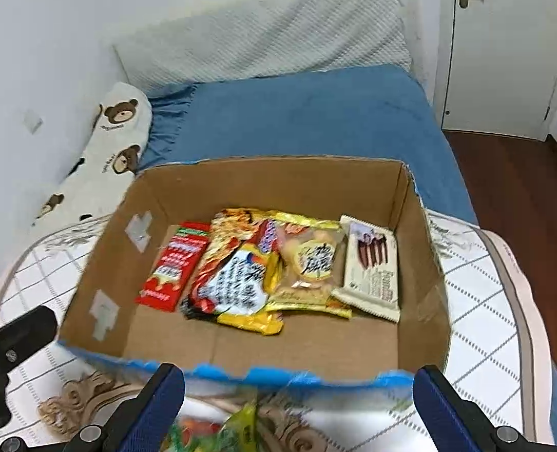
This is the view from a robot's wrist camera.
Give me the range from the camera to the spot at pixel (207, 397). Roughly is fine.
28cm
Give me the range from the camera to the spot at pixel (198, 197). Roughly is fine.
41cm
Give me the range from the camera to the spot at pixel (432, 445). Roughly is fine.
21cm
Give me the range from the camera to the spot at pixel (46, 172). Roughly is fine.
105cm
Give me the range from the camera to the spot at pixel (350, 24). Roughly is fine.
127cm
